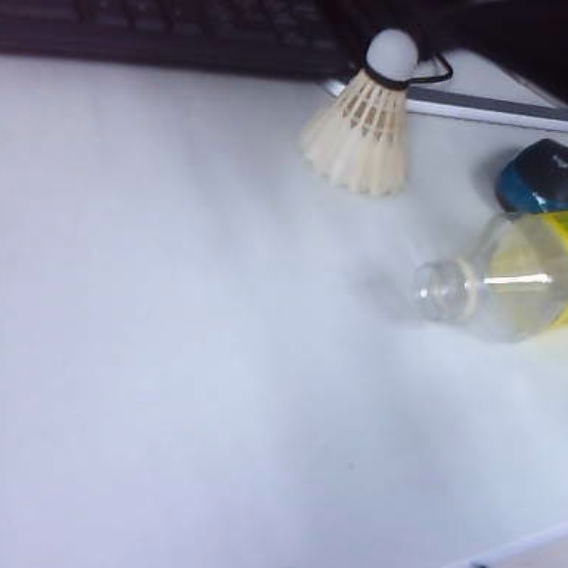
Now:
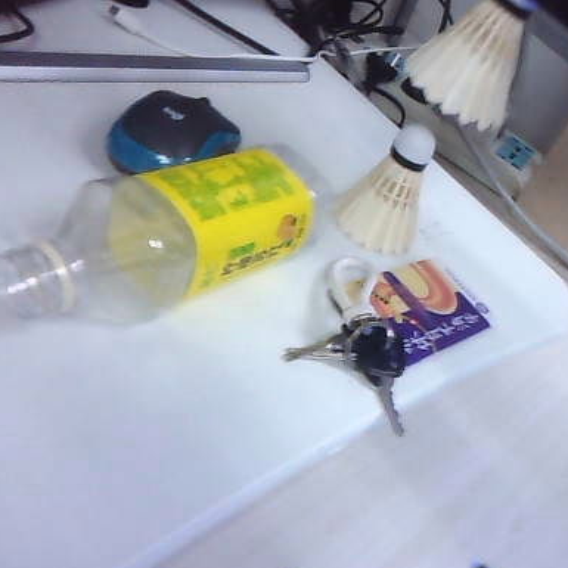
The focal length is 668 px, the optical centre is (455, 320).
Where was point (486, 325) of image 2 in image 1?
out of view
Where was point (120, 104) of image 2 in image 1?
[514, 147]
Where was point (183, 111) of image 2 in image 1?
[567, 160]
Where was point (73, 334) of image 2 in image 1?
[455, 340]
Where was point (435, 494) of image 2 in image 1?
out of view
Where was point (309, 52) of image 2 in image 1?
out of view
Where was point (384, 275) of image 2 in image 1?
out of view
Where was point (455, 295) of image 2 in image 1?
out of view
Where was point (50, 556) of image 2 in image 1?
[421, 529]
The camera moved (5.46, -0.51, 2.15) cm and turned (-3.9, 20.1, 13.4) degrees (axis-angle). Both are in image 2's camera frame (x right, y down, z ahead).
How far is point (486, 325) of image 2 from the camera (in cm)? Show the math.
Same point in image 1: out of view, so can't triangulate
Estimated depth ≈ 46.1 cm
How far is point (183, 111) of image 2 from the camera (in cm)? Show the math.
Same point in image 1: (567, 160)
Lens distortion: small
With the camera's turn undone = (567, 160) rotated by (3.9, -20.1, -13.4) degrees = (285, 114)
Disparity in x = 285 − 183 = 102 px
Pixels from centre = 285 − 455 = -170 px
Depth = (focal length × move right − pixels from centre × move ahead) / disparity = (668 × 5.46 − (-170) × 2.15) / 102 = (3647.28 − (-365.5)) / 102 = 4012.78 / 102 = 39.3 cm
